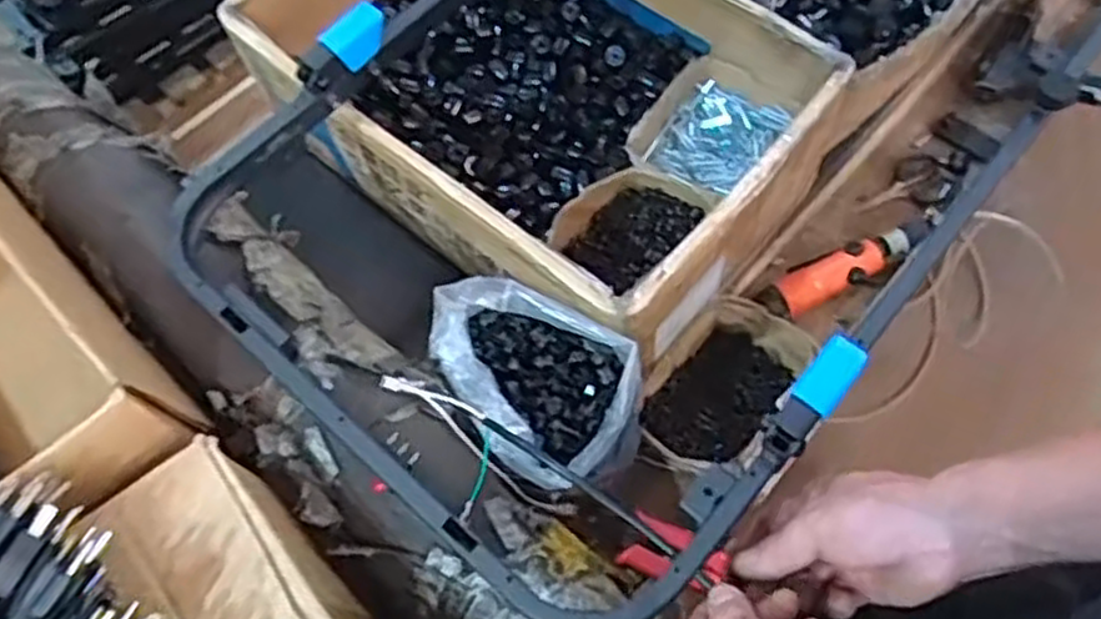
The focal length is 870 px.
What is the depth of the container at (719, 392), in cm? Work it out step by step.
Edge pixels: (780, 316), (666, 459)
True size ~ 17.4 cm
Size in pixels = sqrt((780 - 666)**2 + (459 - 316)**2) = 183 px
Depth = focal length * true size / size in pixels = 870 * 17.4 / 183 = 82.7 cm
